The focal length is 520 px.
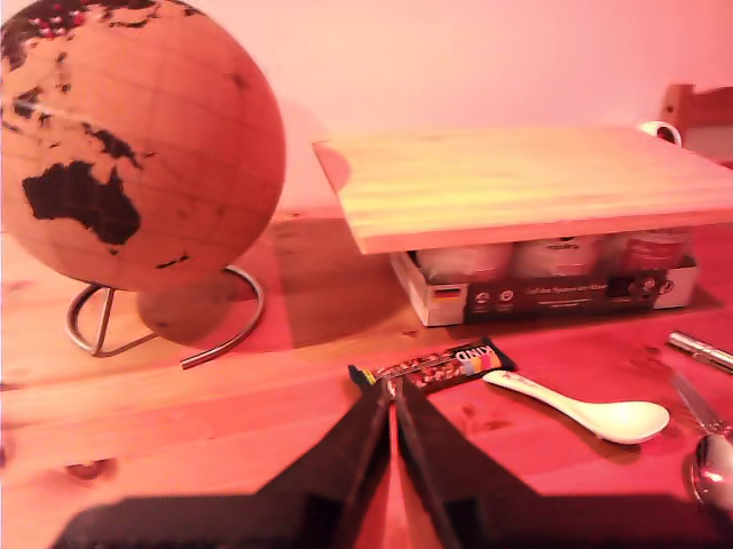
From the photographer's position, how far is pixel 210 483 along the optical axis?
0.380 meters

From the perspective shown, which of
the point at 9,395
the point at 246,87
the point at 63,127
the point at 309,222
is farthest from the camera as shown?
the point at 309,222

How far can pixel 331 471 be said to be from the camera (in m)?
0.086

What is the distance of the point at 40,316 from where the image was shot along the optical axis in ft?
1.771

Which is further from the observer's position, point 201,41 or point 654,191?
point 654,191

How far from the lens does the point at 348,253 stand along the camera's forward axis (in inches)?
26.86

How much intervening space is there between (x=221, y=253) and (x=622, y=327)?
42.5 centimetres

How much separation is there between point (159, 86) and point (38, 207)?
4.82 inches

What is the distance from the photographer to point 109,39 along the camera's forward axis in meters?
0.341

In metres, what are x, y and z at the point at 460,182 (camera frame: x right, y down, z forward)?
(0.082, -0.104, 0.523)

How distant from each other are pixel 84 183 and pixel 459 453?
0.360 m

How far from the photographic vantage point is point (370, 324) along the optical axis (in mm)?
552

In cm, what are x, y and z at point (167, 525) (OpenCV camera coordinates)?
(-2.2, 2.5, 5.5)

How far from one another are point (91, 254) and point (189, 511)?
39.0 centimetres

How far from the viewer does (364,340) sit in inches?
20.81

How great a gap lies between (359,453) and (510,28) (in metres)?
0.815

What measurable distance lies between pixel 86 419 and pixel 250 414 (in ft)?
0.430

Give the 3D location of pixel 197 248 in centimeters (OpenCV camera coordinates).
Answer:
(-14.8, -3.0, 42.2)

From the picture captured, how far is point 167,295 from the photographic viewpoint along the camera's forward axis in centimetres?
58.3

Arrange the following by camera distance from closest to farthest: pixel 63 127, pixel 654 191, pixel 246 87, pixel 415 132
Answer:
pixel 63 127, pixel 246 87, pixel 654 191, pixel 415 132

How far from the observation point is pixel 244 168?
1.340ft

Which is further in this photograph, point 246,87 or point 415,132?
point 415,132

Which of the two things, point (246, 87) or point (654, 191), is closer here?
point (246, 87)
